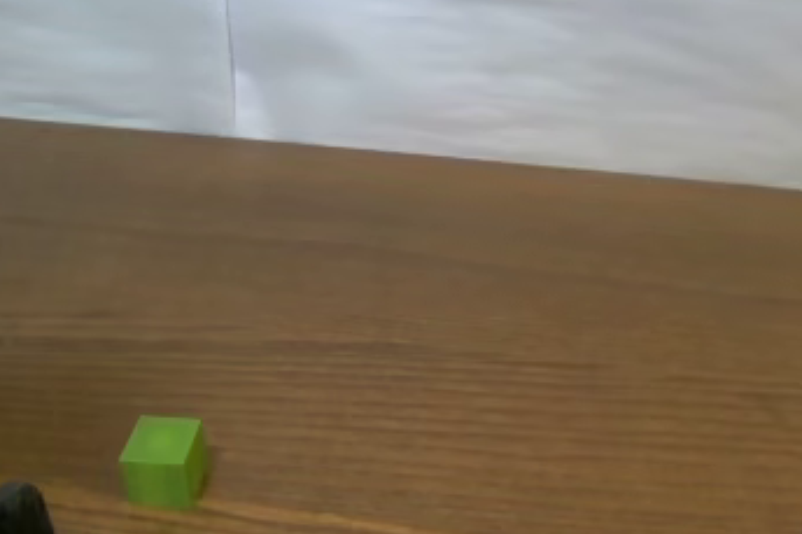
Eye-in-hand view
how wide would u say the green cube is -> Roughly 3.4 cm.
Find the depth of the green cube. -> It's 30.8 cm away.
